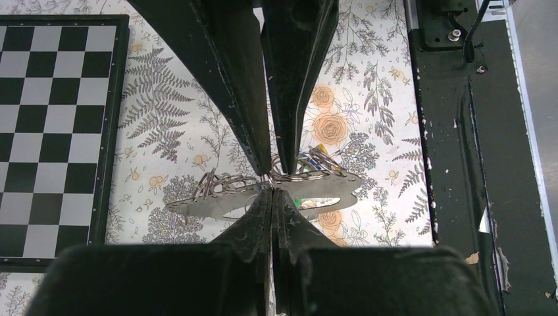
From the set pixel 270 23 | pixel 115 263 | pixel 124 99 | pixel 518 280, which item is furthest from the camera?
pixel 124 99

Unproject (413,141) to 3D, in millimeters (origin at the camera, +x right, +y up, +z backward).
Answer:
(160, 24, -338)

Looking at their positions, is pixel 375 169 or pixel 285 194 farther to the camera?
pixel 375 169

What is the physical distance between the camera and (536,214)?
1.034ft

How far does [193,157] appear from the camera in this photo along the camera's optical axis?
34.5 cm

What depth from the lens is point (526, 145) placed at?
1.079 ft

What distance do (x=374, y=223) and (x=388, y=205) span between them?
0.03 m

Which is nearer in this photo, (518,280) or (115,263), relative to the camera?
(115,263)

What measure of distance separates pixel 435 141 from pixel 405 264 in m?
0.35

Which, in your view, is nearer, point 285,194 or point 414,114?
point 285,194

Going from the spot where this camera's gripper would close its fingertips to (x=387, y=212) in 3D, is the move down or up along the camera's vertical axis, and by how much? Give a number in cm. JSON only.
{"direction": "down", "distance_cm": 4.1}

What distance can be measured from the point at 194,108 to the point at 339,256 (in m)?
0.35

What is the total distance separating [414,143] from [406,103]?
5.1 cm

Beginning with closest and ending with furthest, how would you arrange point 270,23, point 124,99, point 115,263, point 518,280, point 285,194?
point 115,263, point 270,23, point 285,194, point 518,280, point 124,99

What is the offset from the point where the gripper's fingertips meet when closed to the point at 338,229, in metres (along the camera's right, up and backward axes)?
(0.069, -0.059, -0.174)

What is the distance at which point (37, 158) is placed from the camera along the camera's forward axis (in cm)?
33.0

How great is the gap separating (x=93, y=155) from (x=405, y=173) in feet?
1.20

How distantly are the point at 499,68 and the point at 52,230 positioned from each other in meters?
0.56

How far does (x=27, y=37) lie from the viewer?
358 mm

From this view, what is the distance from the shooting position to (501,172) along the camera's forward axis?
12.76 inches

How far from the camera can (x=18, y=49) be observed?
35.6 cm

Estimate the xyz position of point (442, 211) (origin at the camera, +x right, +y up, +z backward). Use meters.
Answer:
(0.186, -0.058, -0.322)

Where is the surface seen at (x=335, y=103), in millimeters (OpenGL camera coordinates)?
(68, 72, -350)

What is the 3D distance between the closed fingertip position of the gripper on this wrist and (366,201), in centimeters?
20.8

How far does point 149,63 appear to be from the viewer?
1.210 ft

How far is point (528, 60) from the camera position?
1.142ft

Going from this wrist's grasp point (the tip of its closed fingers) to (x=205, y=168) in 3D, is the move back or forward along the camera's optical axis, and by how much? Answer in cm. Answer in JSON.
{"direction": "forward", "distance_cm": 19.2}
